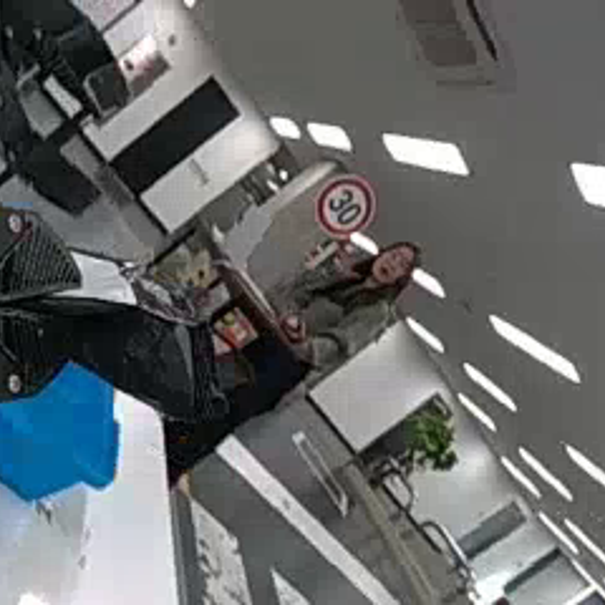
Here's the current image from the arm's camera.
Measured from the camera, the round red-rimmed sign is 4.09 meters away.
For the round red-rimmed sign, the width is 0.46 meters.
